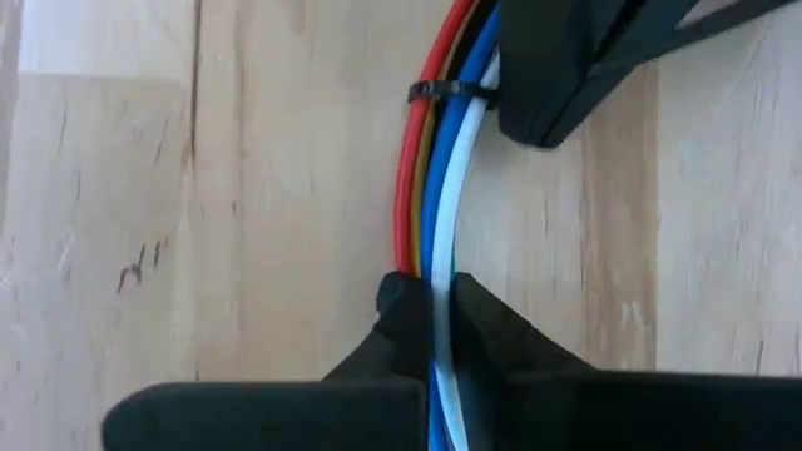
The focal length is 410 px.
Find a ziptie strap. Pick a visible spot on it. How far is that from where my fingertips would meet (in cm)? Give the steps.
Where the fingertips would meet: at (439, 295), depth ≈ 10.9 cm
Ziptie strap: at (439, 88), depth ≈ 9.1 cm
Forward = object depth − fingertip depth = 9.1 − 10.9 = -1.8 cm
Right of the fingertips ≈ -0.2 cm
Down from the fingertips ≈ -5.0 cm
Total distance = √(forward² + right² + down²) = √((-1.8)² + (-0.2)² + (-5.0)²) = 5.3 cm
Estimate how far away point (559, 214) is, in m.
0.102
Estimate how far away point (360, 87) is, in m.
0.098
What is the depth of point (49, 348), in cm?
9.3
